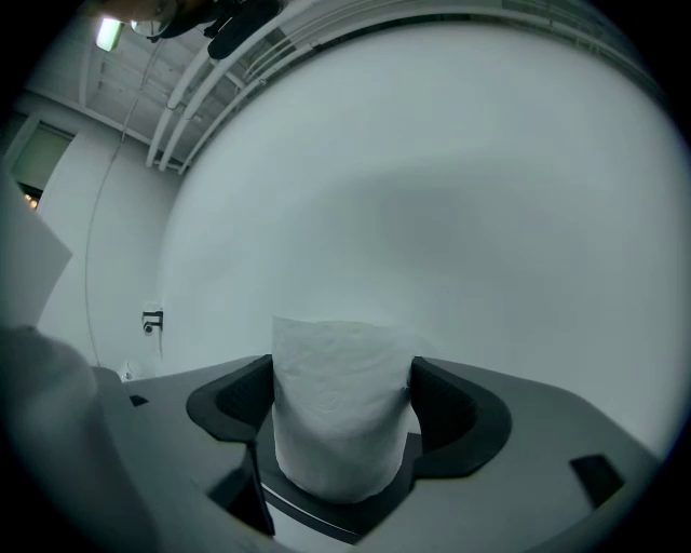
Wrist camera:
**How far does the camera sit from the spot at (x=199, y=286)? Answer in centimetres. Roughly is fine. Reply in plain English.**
About 32 centimetres.

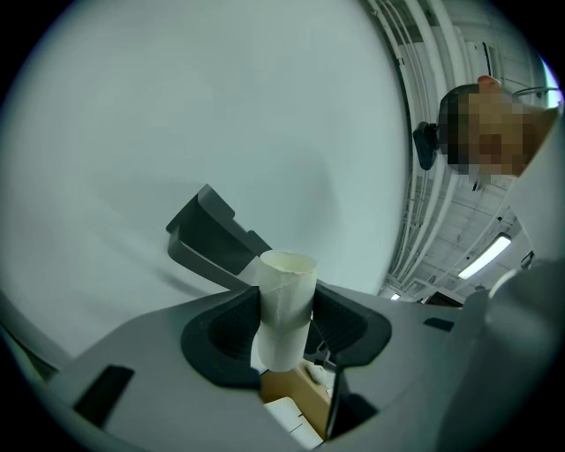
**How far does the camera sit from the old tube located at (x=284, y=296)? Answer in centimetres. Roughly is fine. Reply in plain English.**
About 8 centimetres.

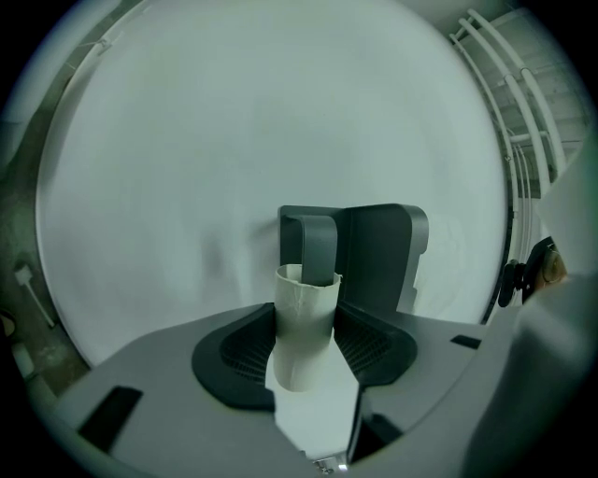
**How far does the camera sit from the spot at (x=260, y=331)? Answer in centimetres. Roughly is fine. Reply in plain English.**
About 7 centimetres.

